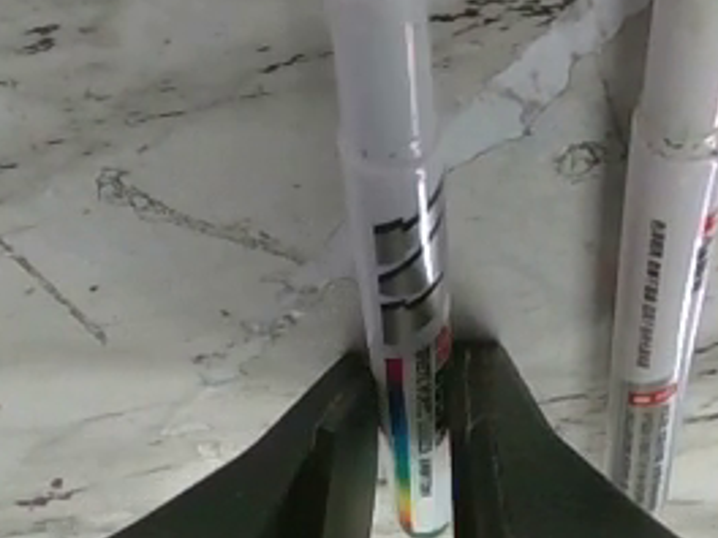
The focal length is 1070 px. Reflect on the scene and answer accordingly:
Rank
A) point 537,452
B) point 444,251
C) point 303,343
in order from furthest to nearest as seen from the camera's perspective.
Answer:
point 303,343 → point 444,251 → point 537,452

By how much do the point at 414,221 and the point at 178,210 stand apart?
0.026m

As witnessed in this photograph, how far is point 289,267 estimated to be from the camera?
12.9 centimetres

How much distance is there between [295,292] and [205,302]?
0.038ft

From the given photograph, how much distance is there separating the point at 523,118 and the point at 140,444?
90mm

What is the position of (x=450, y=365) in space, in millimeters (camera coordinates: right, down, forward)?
(12, 13, 140)

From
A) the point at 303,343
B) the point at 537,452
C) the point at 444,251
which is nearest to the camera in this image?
the point at 537,452

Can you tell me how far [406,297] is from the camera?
0.123 m

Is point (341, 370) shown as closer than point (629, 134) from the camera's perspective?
No

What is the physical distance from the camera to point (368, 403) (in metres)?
0.129

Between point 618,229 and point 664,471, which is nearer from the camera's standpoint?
point 618,229

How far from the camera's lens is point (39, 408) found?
0.158 metres

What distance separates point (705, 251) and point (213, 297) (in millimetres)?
60

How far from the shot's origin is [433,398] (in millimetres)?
142

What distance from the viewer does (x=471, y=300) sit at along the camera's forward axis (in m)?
0.135

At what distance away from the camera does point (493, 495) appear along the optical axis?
9.1 cm

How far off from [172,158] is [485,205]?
0.112 ft

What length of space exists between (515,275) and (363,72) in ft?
0.144

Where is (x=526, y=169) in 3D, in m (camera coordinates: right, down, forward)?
(0.018, -0.011, 0.113)

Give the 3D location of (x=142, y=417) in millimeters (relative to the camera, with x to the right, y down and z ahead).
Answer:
(-31, 22, 161)

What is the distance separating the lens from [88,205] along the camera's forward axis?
118mm

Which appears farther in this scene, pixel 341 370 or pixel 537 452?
pixel 341 370

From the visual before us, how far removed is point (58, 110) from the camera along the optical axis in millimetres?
105
